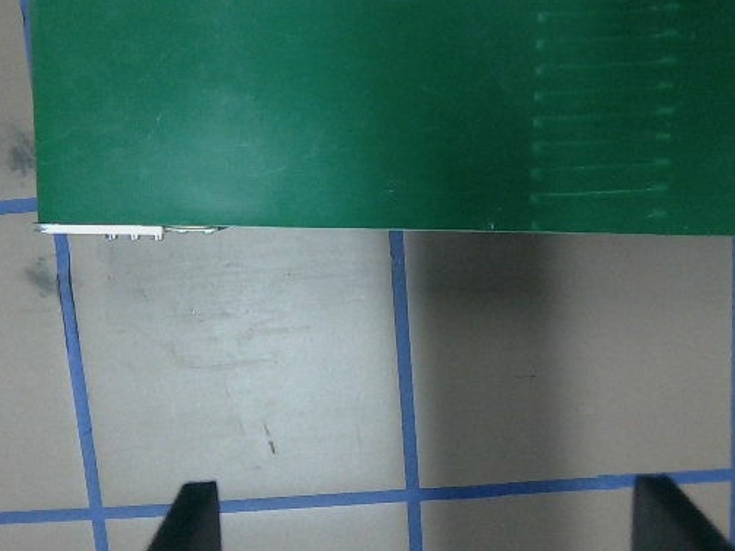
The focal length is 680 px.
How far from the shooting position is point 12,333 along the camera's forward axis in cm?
50.0

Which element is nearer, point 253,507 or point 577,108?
point 577,108

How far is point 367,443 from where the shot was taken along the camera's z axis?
50.8 centimetres

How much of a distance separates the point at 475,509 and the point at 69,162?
0.373 metres

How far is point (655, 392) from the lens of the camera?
496mm

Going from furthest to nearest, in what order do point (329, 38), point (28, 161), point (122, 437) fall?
point (122, 437), point (28, 161), point (329, 38)

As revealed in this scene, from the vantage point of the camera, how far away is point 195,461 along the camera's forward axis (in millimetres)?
513

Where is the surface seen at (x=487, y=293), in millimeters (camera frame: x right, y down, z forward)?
(86, 12, 486)

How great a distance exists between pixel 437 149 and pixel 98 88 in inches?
8.07

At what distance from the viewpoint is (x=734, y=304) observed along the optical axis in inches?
19.04

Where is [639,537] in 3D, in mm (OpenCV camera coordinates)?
(57, 55, 145)

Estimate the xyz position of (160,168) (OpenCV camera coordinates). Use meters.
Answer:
(-0.125, -0.064, 0.405)

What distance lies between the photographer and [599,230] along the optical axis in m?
0.405

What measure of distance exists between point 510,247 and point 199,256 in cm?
22.3

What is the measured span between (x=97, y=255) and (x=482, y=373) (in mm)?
292

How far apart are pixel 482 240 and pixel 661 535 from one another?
35.6 cm

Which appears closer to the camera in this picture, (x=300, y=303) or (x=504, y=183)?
(x=504, y=183)

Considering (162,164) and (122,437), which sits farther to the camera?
(122,437)

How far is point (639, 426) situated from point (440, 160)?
25.8cm

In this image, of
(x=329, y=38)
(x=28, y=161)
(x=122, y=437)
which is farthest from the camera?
(x=122, y=437)

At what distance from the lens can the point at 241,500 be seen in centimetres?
51.8

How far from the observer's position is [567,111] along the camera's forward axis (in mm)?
397

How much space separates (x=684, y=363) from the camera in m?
0.492
